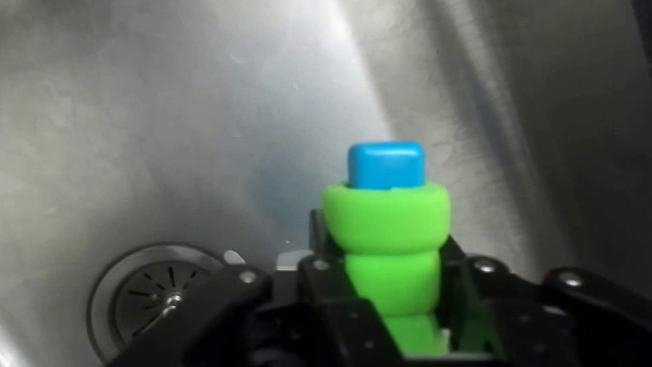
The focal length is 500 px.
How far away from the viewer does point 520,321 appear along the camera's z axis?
100 mm

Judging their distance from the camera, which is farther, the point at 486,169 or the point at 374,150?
the point at 486,169

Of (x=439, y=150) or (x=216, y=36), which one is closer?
(x=216, y=36)

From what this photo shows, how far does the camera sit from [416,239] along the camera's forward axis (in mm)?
136

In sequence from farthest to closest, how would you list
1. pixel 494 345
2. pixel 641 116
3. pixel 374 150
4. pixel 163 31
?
pixel 163 31, pixel 641 116, pixel 374 150, pixel 494 345

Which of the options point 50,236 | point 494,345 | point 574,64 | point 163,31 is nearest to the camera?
point 494,345

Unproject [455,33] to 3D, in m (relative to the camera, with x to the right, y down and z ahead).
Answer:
(0.076, -0.089, 0.302)

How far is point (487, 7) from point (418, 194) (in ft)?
0.631

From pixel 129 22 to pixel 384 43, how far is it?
152 mm

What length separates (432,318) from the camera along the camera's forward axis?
0.464 ft

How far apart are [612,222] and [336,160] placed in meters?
0.152

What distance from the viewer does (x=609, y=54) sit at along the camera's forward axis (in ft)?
0.676

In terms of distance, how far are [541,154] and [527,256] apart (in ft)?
0.258

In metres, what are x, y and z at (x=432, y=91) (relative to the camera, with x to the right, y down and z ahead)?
(0.065, -0.057, 0.315)

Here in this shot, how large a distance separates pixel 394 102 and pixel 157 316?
21.4 centimetres

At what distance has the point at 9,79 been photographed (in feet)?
0.943

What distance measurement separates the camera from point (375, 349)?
89 mm

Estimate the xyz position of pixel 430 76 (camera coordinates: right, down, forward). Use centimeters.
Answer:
(6.4, -6.5, 31.2)

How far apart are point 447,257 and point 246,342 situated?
0.061m

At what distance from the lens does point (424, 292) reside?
0.138 m

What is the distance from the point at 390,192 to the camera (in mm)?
141

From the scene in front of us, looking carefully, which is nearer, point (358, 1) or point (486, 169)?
point (358, 1)

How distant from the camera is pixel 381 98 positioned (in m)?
0.314
